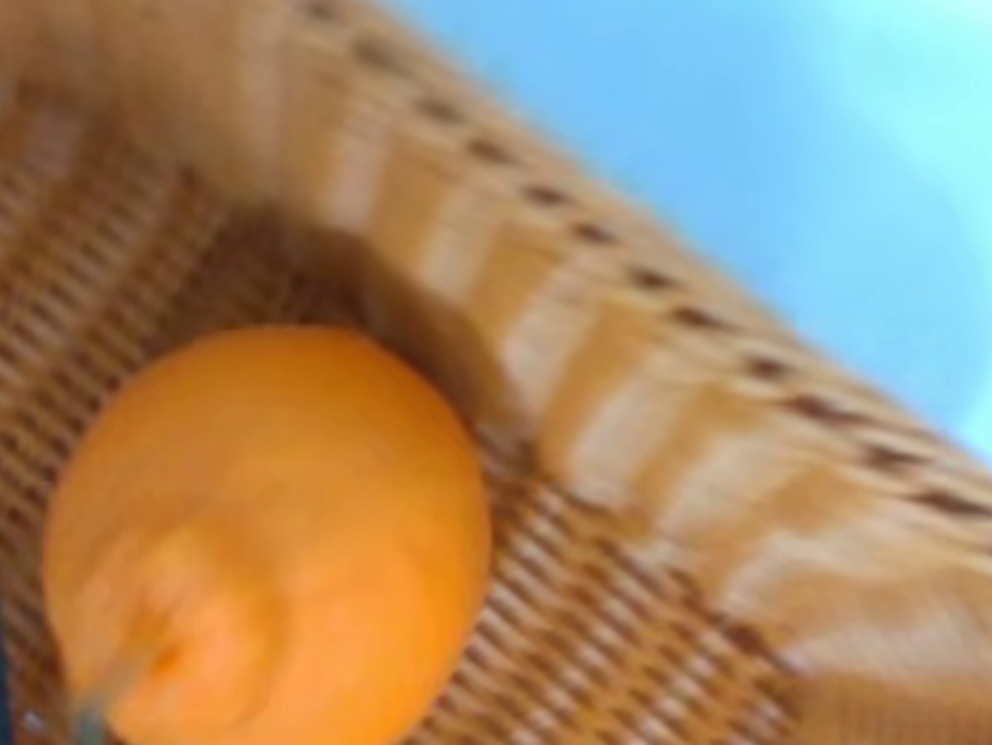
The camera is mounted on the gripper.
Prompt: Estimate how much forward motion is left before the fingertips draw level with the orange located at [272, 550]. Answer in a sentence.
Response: The fingertips would draw even with the orange located at [272, 550] after a forward move of 0.104 m.

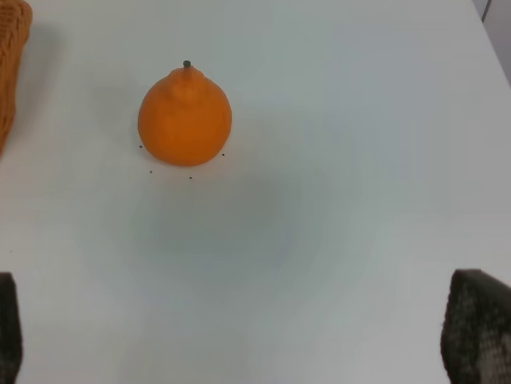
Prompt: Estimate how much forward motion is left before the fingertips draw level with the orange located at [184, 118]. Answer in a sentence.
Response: The fingertips would draw even with the orange located at [184, 118] after a forward move of 0.335 m.

